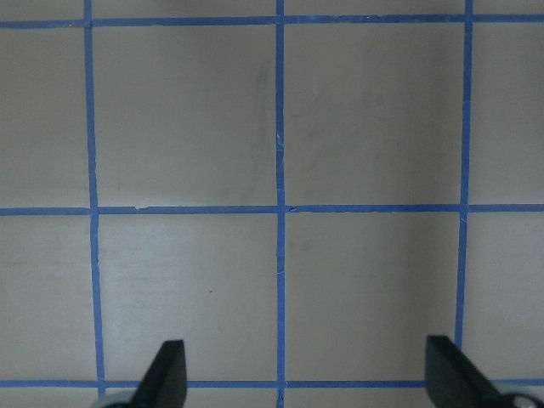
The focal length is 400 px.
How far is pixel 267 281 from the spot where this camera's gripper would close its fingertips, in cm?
37.4

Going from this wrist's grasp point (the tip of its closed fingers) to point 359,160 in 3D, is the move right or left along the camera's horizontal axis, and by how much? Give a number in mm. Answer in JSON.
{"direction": "right", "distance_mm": 100}

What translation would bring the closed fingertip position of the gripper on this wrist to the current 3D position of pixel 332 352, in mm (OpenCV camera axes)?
(68, 144, 377)

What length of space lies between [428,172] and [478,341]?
0.784 feet

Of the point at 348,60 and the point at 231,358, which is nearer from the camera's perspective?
the point at 348,60

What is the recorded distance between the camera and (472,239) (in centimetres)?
52.3

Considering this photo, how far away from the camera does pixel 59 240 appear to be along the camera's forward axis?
528 mm

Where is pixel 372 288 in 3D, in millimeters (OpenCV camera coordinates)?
(132, 113, 529)

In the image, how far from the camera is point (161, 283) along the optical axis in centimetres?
53.2

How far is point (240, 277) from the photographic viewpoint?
0.530 metres

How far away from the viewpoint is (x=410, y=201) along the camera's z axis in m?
0.520

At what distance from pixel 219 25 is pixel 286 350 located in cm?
43.6

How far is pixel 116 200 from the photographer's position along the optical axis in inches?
20.60

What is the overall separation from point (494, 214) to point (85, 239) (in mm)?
543

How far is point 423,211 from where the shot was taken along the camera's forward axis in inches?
20.50

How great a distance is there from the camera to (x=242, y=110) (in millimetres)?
512

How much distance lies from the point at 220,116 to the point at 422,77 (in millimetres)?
263

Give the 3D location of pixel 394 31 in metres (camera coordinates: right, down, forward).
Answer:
(0.154, -0.219, 0.502)

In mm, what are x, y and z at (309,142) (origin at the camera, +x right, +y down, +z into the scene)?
(47, -80, 515)

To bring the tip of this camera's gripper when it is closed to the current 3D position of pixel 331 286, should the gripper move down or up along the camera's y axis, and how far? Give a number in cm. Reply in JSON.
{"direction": "down", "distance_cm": 5.2}

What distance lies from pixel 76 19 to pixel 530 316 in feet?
2.345

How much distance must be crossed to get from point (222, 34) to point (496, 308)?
1.677 ft

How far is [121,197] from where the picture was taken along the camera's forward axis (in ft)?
1.715
